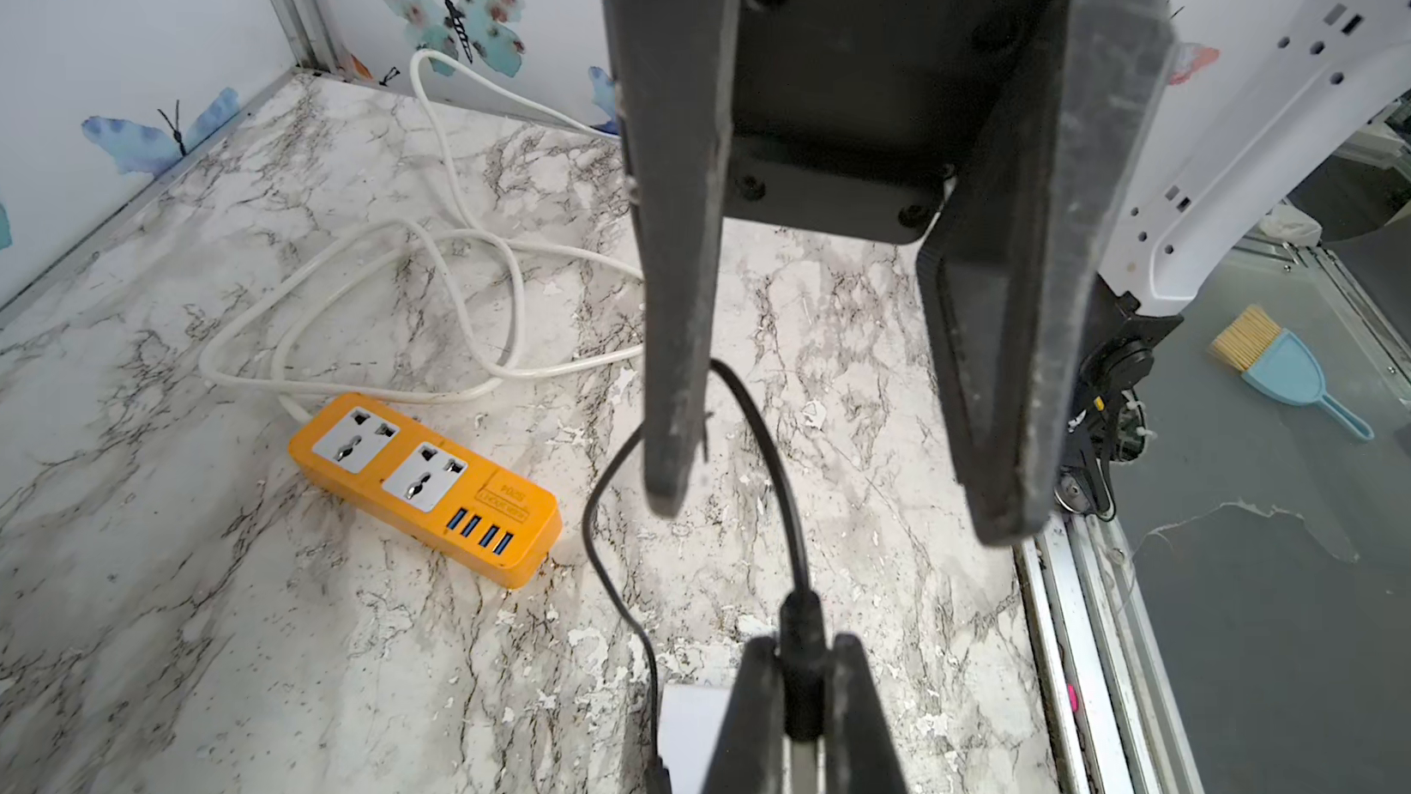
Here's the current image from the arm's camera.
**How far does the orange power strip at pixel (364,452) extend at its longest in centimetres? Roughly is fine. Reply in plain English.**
Roughly 16 centimetres at its longest.

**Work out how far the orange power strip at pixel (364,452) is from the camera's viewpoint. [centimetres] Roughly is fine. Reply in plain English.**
The depth is 35 centimetres.

